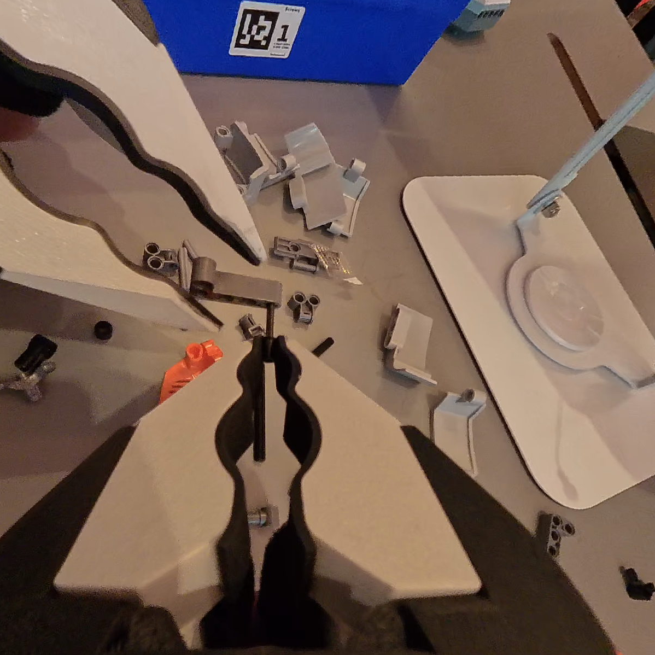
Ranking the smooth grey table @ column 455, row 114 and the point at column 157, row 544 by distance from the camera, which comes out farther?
The smooth grey table @ column 455, row 114
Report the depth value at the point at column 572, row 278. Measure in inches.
~12.9 in
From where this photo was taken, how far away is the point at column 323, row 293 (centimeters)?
~24.7 cm
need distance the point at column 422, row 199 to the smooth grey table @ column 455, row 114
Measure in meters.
~0.115 m
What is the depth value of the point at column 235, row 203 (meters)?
~0.137 m
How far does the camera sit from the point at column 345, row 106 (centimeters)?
~33.3 cm
